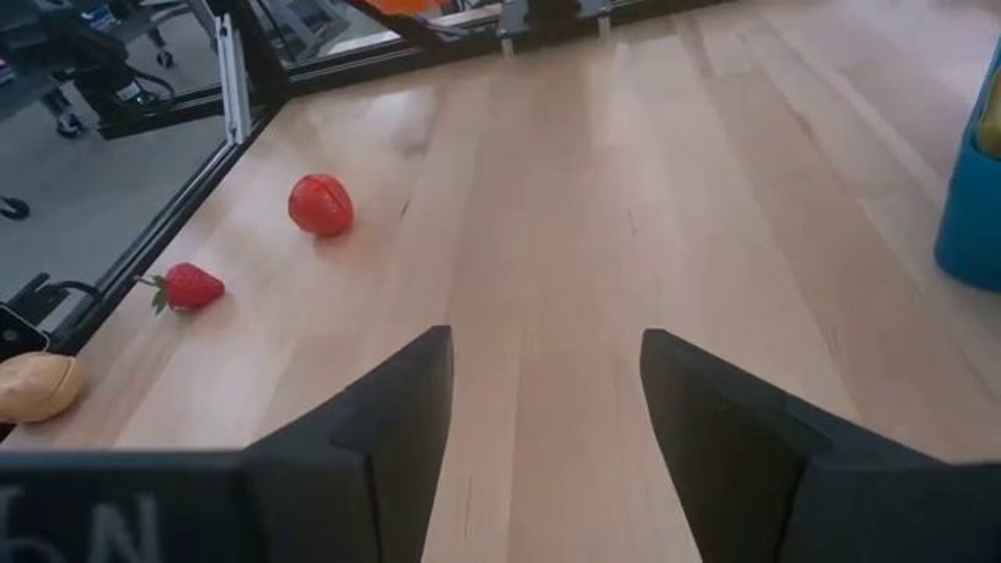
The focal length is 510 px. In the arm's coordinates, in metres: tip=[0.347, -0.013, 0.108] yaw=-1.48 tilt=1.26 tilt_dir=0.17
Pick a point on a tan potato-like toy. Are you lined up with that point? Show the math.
Tan potato-like toy: pixel (39, 376)
Where the gripper would land if lowered vertically: below the picture
Offset right in the picture ≈ -0.316 m
Offset up in the picture ≈ 0.124 m
Picture right, in the arm's axes = (cos(yaw), sin(yaw)) = (cos(-1.48), sin(-1.48)) = (0.091, -0.996)
Picture up, in the arm's axes = (-sin(yaw), cos(yaw)) = (0.996, 0.091)
Move = offset right * picture right + offset up * picture up = -0.316 * (0.091, -0.996) + 0.124 * (0.996, 0.091) = (0.095, 0.326) m
Target = tip + move = (0.347, -0.013) + (0.095, 0.326) = (0.442, 0.313) m
Length of the move = sqrt(0.095^2 + 0.326^2) = 0.340 m
Lined up (within 0.02 m)? 0.340 >= 0.02, so no
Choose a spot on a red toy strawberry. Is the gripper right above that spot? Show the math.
Red toy strawberry: pixel (190, 286)
Where the gripper would land if lowered vertically: below the picture
Offset right in the picture ≈ -0.256 m
Offset up in the picture ≈ 0.198 m
Picture right, in the arm's axes = (cos(yaw), sin(yaw)) = (cos(-1.48), sin(-1.48)) = (0.091, -0.996)
Picture up, in the arm's axes = (-sin(yaw), cos(yaw)) = (0.996, 0.091)
Move = offset right * picture right + offset up * picture up = -0.256 * (0.091, -0.996) + 0.198 * (0.996, 0.091) = (0.174, 0.273) m
Target = tip + move = (0.347, -0.013) + (0.174, 0.273) = (0.521, 0.260) m
Length of the move = sqrt(0.174^2 + 0.273^2) = 0.324 m
Lined up (within 0.02 m)? 0.324 >= 0.02, so no
